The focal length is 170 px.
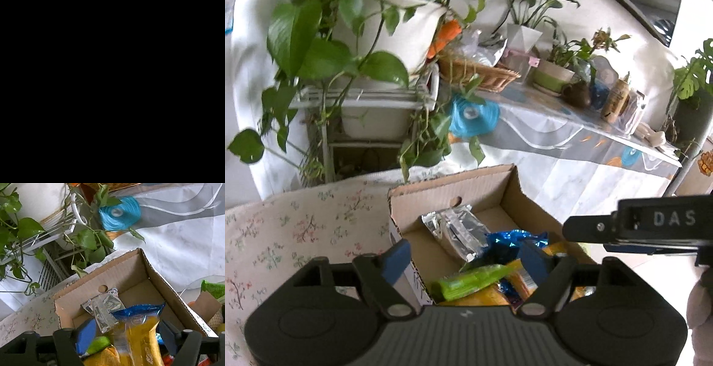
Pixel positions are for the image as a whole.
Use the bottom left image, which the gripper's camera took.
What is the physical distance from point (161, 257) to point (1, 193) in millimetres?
458

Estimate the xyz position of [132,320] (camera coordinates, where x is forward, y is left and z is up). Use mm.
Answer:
(241, -28, -67)

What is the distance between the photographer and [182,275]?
22.00 inches

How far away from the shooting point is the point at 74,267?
1.300 feet

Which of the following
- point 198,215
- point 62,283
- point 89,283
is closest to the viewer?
point 89,283

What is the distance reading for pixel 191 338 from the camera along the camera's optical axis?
0.255 feet

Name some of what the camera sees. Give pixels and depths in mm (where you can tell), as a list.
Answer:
- yellow snack bag [144, 341]
- cardboard box [109, 283]: 330 mm

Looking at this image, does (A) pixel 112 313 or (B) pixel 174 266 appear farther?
(B) pixel 174 266

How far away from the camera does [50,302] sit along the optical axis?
1.457 feet

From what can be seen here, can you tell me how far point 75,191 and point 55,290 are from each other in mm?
276

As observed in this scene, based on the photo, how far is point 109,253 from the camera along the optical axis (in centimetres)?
45.4

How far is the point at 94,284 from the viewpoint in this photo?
32.1 centimetres

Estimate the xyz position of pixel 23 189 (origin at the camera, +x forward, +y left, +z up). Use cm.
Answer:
(29.2, 18.8, 17.7)

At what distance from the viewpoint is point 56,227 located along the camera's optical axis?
377 mm

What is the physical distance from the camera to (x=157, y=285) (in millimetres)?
317

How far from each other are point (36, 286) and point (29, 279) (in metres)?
0.169

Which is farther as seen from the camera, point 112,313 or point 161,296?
point 161,296

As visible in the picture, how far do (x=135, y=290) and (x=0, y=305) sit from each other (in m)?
0.406
